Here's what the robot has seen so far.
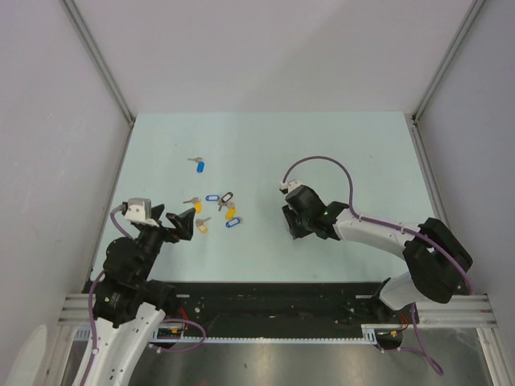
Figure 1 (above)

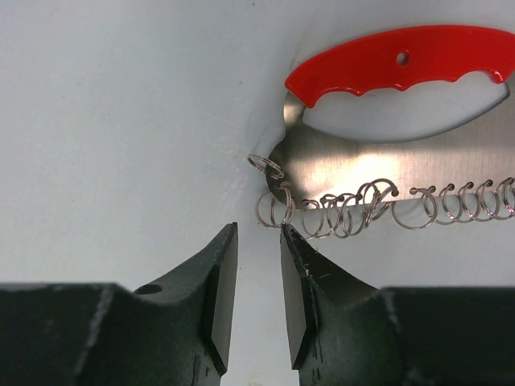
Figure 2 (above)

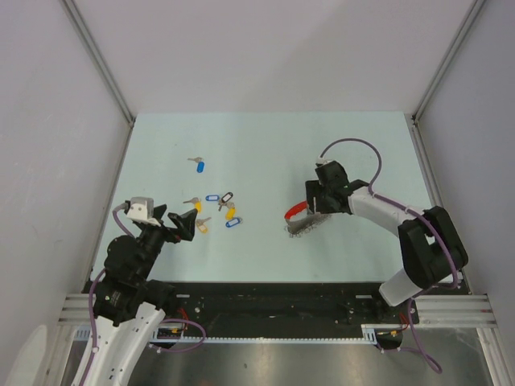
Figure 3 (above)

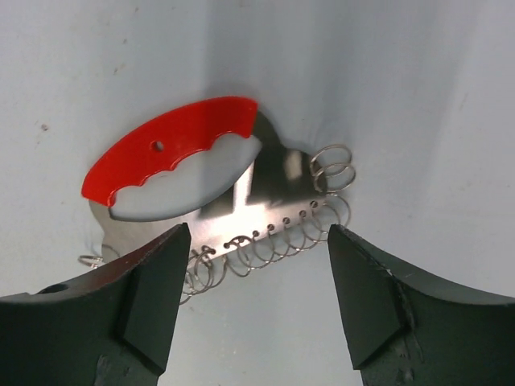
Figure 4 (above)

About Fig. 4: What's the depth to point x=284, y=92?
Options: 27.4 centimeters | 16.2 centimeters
16.2 centimeters
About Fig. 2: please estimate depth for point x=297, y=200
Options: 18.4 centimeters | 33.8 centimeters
18.4 centimeters
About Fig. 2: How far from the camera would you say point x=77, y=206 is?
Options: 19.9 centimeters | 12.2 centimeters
19.9 centimeters
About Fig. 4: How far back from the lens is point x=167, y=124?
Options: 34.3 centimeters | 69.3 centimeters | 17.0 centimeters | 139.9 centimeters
17.0 centimeters
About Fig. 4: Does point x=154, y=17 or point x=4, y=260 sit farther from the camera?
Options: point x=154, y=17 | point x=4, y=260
point x=4, y=260
